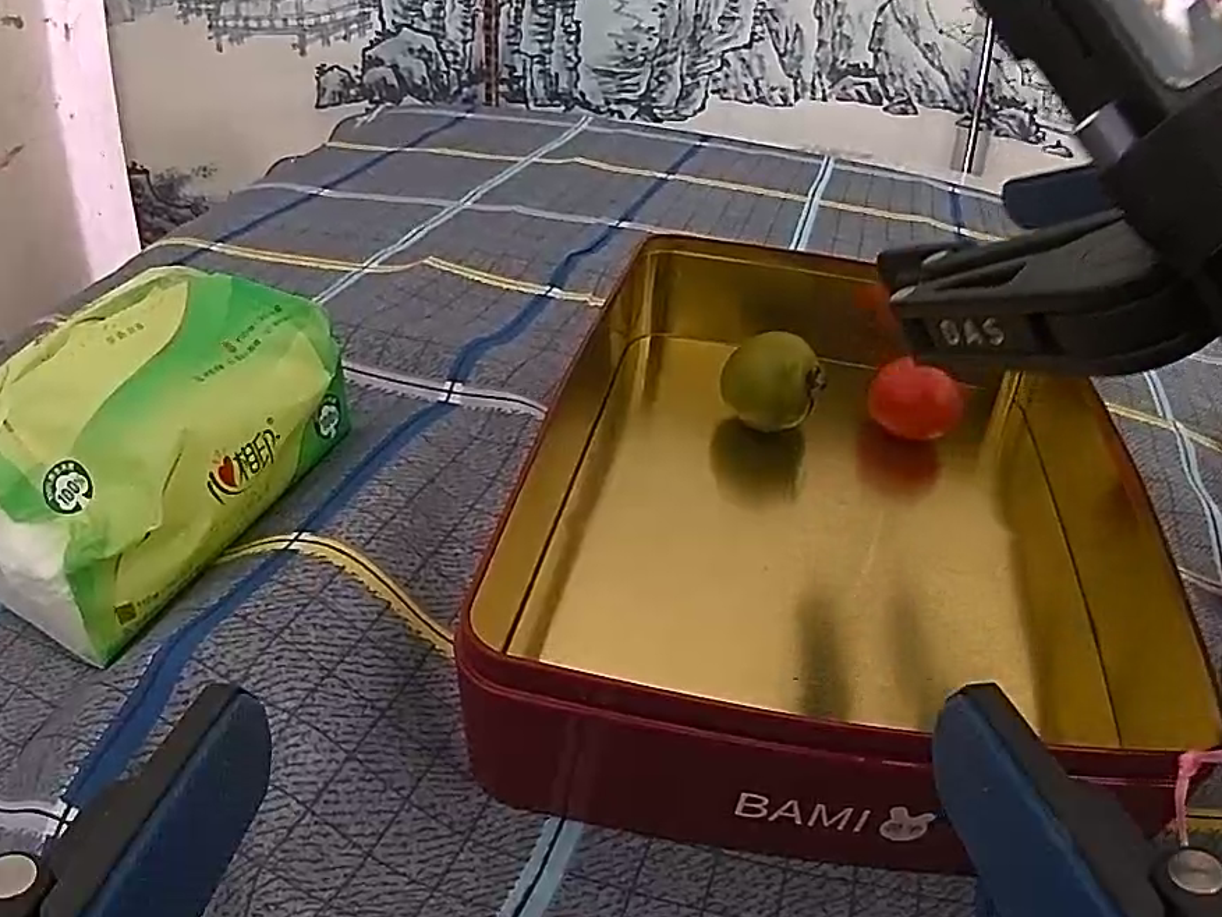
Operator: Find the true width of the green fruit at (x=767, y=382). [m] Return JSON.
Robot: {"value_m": 0.037}
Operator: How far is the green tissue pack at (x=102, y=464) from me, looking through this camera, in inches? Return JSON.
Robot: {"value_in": 8.3}
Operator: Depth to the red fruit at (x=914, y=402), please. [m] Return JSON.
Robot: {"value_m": 0.307}
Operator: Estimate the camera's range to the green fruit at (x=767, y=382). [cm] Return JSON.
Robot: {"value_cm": 30.1}
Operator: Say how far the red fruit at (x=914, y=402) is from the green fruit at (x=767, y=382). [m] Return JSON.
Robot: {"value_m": 0.059}
